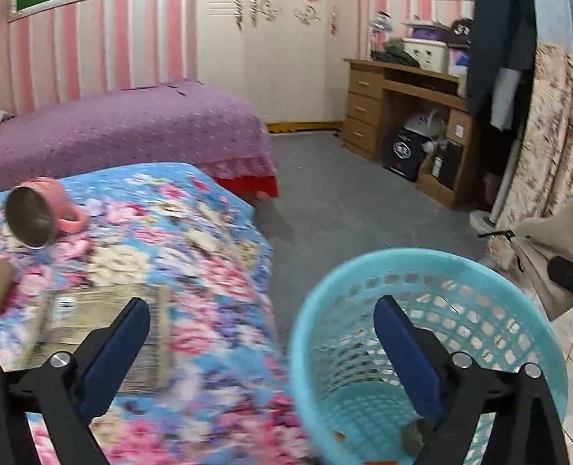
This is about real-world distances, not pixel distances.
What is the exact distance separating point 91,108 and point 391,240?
1.61 metres

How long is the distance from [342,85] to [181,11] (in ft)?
5.78

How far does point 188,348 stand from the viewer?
0.579 ft

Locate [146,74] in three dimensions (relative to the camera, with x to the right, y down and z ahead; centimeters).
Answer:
(-132.1, -152.5, 225.5)

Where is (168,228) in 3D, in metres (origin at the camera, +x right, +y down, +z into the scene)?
(-0.121, -0.003, 0.284)

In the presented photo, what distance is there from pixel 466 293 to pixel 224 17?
2435 mm

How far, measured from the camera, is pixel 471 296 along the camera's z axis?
10.36 inches

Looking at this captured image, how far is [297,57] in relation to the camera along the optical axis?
2248 millimetres

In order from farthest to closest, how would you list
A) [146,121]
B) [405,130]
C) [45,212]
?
[405,130], [146,121], [45,212]

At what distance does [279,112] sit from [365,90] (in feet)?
2.86

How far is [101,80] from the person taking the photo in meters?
2.07

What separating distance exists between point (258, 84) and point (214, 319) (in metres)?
2.44

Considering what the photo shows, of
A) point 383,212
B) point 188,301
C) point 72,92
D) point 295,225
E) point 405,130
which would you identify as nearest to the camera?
point 188,301

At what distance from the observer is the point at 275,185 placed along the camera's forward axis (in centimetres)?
113.7

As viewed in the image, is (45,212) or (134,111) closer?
(45,212)

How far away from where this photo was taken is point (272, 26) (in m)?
2.00

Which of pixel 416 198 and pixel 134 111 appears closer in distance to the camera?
pixel 134 111

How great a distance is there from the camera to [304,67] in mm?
2330

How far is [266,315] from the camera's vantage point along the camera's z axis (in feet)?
0.80

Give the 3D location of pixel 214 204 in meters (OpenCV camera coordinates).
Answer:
(-0.100, -0.040, 0.399)

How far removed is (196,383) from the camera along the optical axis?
155 mm

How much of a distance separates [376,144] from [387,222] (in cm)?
88.3

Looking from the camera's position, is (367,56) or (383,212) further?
(367,56)
